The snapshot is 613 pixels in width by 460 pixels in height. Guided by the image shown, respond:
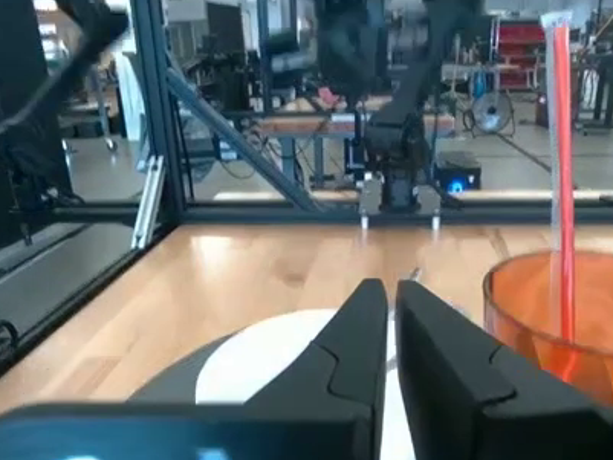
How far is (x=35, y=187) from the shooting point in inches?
33.33

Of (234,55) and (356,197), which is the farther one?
(234,55)

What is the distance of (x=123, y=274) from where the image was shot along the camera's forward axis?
0.635 meters

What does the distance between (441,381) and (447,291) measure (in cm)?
49.8

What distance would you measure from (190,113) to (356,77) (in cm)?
36.6

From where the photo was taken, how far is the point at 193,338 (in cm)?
47.9

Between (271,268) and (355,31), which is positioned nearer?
(355,31)

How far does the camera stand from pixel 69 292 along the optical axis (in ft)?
1.886

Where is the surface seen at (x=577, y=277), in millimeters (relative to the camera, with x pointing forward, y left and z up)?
(217, -124, -22)

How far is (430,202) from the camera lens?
76.1 cm

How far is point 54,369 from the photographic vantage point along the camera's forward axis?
17.29 inches

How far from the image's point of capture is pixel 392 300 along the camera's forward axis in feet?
1.760

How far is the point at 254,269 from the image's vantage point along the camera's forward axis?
2.070 feet

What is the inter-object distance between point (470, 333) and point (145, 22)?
0.765 m

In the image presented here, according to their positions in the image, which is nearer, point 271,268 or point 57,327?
point 57,327

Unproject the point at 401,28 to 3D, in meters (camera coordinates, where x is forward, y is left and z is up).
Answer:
(0.523, -0.102, 0.217)

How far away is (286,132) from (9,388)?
160.0cm

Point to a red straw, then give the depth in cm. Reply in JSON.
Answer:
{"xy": [564, 184], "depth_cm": 22.5}
